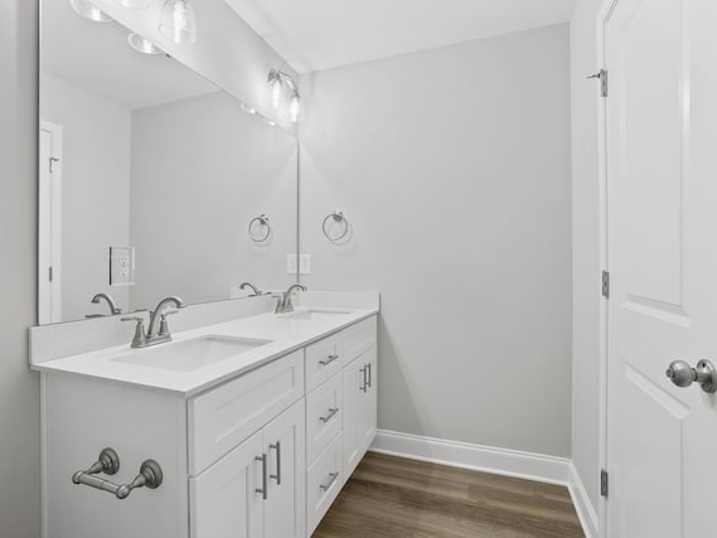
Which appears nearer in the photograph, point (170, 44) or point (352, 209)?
point (170, 44)

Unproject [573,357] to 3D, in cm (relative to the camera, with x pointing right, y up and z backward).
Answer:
(110, -45, -194)

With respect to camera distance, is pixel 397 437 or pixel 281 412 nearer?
pixel 281 412

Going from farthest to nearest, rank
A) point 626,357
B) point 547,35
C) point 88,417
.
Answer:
point 547,35 > point 626,357 > point 88,417

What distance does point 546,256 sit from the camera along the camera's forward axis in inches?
79.2

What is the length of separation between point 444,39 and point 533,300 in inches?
60.7

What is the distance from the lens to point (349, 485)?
193 cm

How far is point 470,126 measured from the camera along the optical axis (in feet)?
6.99

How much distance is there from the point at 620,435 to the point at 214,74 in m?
2.25

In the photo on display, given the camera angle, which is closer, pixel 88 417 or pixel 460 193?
pixel 88 417

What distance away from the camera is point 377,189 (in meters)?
2.29

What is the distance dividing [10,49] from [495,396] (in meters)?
2.43

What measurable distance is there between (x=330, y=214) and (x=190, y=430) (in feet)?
5.55

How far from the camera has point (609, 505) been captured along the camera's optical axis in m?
1.37

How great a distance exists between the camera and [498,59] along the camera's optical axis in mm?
2088

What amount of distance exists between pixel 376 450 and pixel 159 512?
1.61 m

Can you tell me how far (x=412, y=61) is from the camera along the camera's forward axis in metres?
2.24

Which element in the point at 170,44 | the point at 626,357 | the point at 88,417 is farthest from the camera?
the point at 170,44

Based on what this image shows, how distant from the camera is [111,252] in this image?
1331 mm

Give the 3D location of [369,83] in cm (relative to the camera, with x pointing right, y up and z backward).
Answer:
(7, 115, -232)

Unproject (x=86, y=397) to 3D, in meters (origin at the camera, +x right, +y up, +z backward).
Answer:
(-0.73, -0.35, -0.98)

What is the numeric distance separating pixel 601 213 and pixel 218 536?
163 cm

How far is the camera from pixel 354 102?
7.69ft
